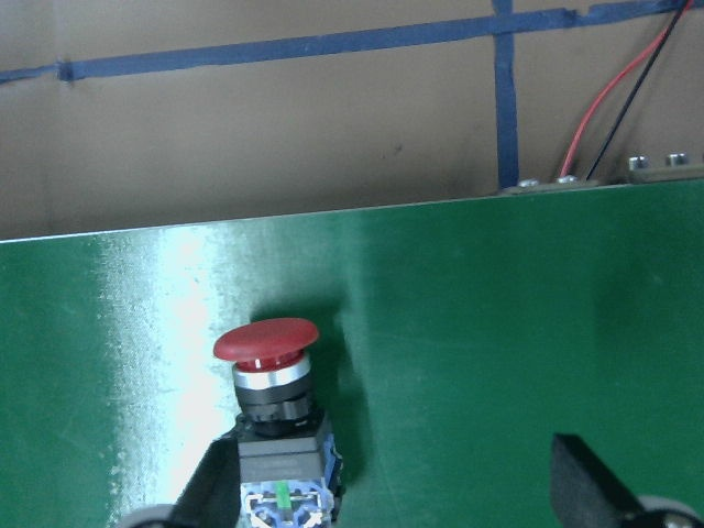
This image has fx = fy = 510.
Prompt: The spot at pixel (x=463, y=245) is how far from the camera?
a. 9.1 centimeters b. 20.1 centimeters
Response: b.

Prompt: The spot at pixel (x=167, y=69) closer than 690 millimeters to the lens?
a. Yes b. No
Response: a.

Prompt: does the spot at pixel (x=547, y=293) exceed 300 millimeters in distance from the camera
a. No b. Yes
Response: a.

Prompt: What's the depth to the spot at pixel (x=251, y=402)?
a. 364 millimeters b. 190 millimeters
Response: b.

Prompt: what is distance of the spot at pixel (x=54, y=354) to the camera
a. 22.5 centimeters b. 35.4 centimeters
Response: a.

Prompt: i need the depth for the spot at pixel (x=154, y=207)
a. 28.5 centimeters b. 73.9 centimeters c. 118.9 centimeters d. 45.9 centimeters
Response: a.

